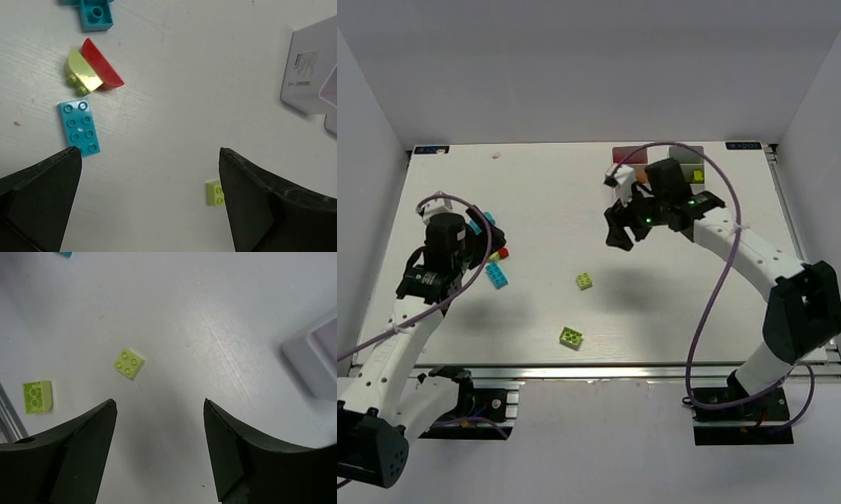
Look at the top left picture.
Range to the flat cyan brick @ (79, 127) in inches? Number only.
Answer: 11.0
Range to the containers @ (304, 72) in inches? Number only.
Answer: 17.4
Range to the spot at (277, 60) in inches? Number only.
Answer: 18.5
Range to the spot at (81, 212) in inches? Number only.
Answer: 11.8
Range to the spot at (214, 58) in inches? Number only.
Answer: 15.7
